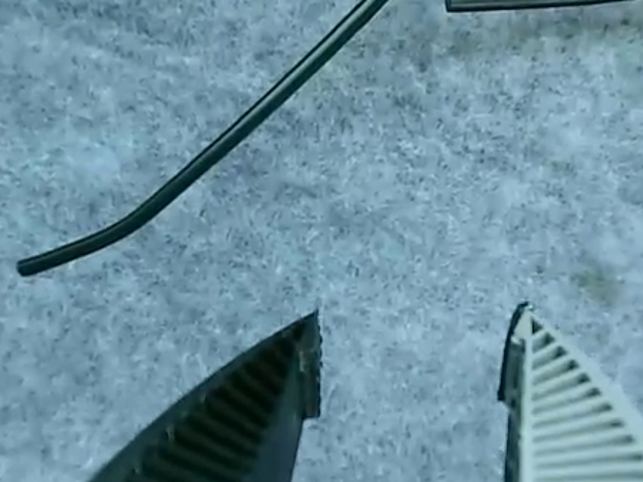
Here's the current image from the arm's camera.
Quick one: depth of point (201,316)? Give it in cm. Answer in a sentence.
The distance from the camera to point (201,316) is 14.7 cm.

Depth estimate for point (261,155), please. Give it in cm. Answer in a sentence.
The depth of point (261,155) is 14.8 cm.

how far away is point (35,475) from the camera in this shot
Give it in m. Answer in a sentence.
The distance from the camera to point (35,475) is 0.148 m.

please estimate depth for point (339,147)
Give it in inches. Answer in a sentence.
The camera is separated from point (339,147) by 5.8 in.

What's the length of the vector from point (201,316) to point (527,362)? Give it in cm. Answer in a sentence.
The real-world distance between point (201,316) and point (527,362) is approximately 7.4 cm.

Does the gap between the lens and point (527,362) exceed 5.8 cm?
yes

